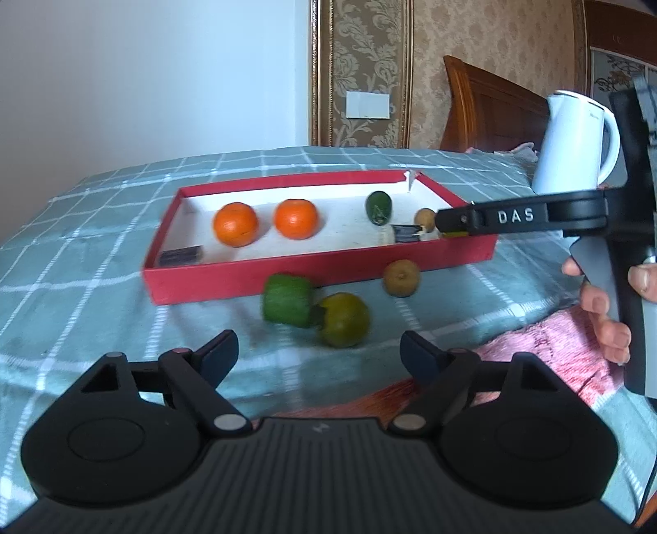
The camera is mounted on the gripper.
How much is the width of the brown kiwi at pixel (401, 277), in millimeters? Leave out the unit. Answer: 29
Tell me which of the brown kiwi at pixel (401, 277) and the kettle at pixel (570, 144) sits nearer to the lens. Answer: brown kiwi
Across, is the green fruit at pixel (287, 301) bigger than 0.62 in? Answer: Yes.
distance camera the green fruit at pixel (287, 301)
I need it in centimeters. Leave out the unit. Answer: 18.5
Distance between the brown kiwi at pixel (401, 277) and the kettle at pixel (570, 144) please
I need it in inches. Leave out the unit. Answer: 19.1
